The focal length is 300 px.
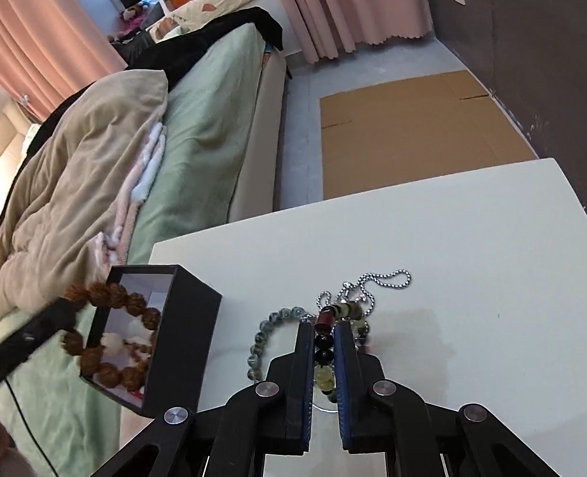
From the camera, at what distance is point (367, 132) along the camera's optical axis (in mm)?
948

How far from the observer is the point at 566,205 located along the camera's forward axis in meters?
0.157

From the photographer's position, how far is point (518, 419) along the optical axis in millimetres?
111

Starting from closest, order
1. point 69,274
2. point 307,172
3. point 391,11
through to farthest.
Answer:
point 69,274
point 307,172
point 391,11

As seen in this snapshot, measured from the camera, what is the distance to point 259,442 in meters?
0.060

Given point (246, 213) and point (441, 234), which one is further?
point (246, 213)

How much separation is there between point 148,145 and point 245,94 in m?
0.363

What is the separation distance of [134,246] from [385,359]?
0.346m

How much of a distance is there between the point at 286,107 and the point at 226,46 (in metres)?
0.505

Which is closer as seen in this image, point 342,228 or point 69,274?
point 342,228

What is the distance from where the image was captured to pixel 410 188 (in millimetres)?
230

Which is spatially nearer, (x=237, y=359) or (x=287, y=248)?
(x=237, y=359)

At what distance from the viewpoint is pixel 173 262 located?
0.303 metres

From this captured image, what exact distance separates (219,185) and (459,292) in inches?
18.36

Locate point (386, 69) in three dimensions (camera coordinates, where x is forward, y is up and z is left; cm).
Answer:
(115.1, 78.5, -40.3)

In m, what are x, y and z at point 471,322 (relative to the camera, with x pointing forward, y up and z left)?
(0.157, -0.052, -0.112)

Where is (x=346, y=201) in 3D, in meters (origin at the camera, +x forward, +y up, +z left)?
(0.250, 0.032, -0.045)

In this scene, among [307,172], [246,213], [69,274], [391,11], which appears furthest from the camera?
[391,11]

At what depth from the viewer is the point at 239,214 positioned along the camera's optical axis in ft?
1.939

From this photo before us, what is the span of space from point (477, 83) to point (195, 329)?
4.102 ft

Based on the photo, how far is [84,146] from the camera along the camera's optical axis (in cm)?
49.3

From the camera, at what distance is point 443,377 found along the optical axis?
14.8cm

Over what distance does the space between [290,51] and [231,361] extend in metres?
1.541
